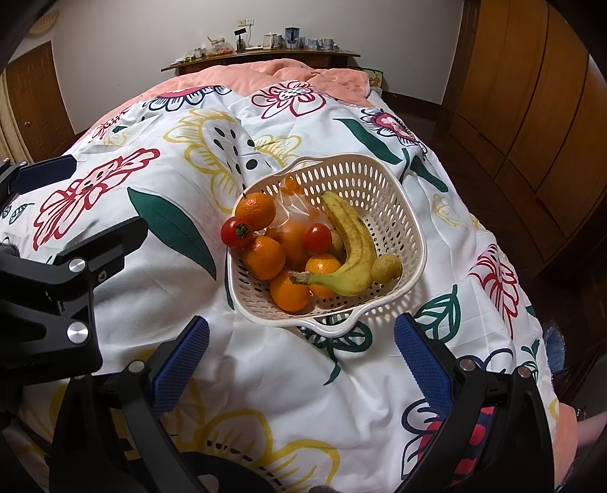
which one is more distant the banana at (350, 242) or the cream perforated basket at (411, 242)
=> banana
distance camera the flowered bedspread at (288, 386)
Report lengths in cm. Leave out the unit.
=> 13.0
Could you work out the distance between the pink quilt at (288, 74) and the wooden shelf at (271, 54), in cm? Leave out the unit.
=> 146.0
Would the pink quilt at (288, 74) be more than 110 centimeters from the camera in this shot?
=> no
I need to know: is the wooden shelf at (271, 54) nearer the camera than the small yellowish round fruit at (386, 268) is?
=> no
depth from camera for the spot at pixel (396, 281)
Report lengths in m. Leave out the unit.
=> 0.193
